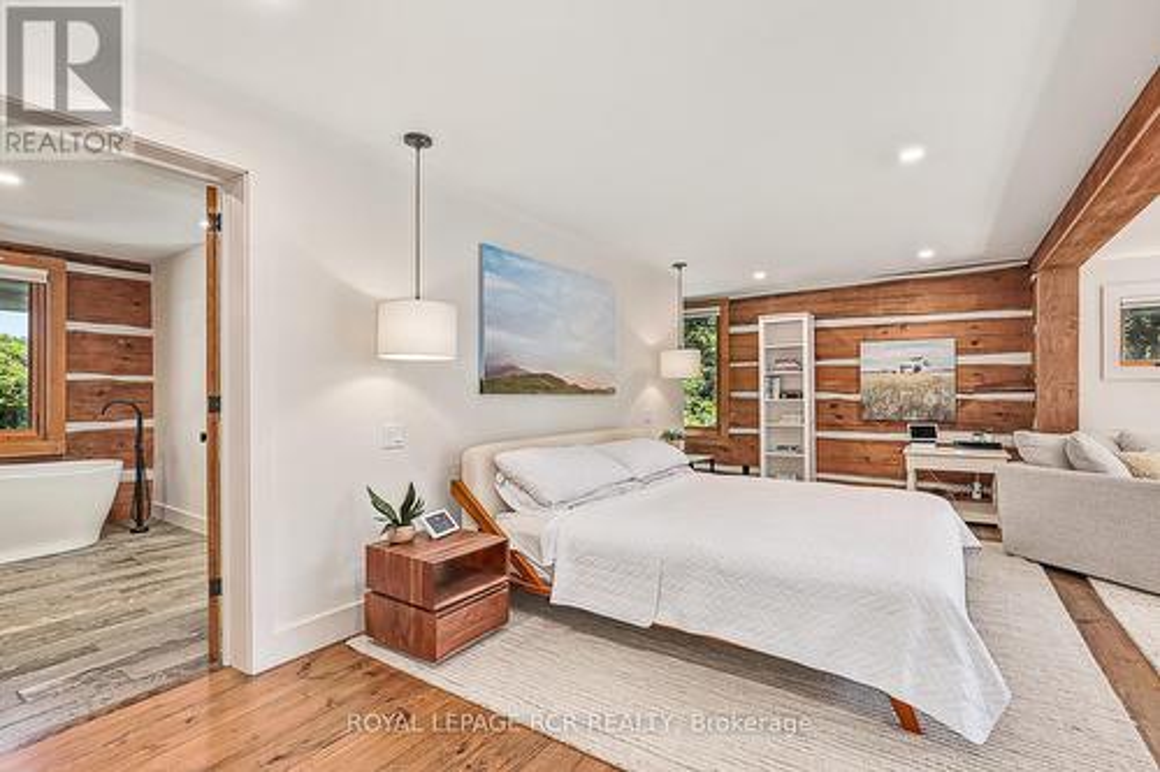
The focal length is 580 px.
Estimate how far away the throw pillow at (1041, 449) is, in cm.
394.7
